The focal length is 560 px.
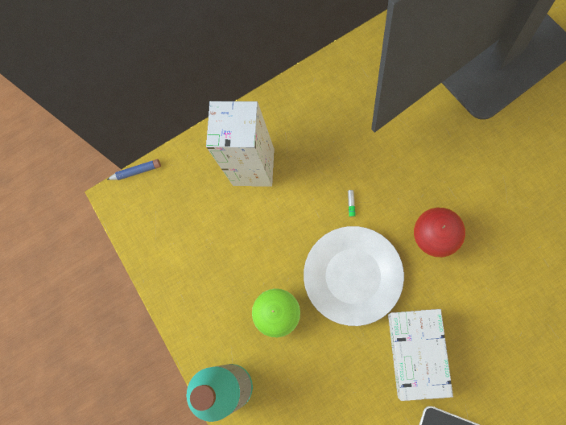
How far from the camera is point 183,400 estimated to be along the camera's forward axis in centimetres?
148.7

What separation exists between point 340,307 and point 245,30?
26.60 inches

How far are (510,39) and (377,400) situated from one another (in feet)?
1.93

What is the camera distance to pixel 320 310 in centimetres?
87.7

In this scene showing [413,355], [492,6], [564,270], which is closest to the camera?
[492,6]

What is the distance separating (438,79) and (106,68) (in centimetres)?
63.3

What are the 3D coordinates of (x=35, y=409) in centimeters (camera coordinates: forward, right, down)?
(152.1, -66.2, 52.6)

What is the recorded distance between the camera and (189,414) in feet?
4.85

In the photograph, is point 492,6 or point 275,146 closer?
point 492,6

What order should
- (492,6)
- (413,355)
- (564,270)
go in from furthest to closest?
(564,270) > (413,355) > (492,6)

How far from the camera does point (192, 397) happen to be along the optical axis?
27.65 inches

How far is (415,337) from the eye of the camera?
818mm

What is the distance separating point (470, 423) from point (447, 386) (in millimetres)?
82

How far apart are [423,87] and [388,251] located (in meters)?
0.26

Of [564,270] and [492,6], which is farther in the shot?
[564,270]

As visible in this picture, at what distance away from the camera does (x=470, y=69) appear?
950 mm

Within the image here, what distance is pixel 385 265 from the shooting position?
891 mm

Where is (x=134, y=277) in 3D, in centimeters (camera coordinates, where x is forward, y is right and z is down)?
(93.8, -24.5, 10.7)

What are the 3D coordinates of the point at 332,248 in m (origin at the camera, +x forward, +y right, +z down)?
(0.905, 0.079, 0.058)

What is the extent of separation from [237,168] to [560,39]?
1.948 feet

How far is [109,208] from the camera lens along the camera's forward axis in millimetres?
971

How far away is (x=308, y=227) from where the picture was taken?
36.50 inches
